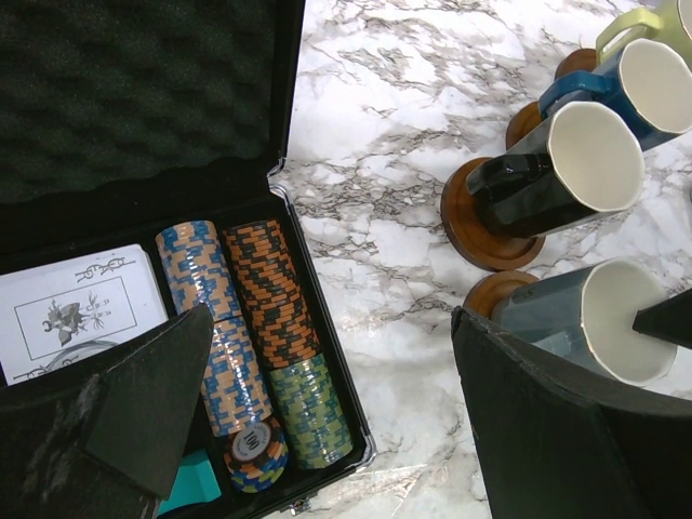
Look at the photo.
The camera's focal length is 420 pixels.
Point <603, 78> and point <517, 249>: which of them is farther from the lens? point <517, 249>
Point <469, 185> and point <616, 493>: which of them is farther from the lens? point <469, 185>
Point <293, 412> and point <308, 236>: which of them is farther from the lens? point <308, 236>
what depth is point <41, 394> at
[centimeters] about 7.4 cm
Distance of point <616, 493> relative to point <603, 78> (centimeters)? about 35.3 cm
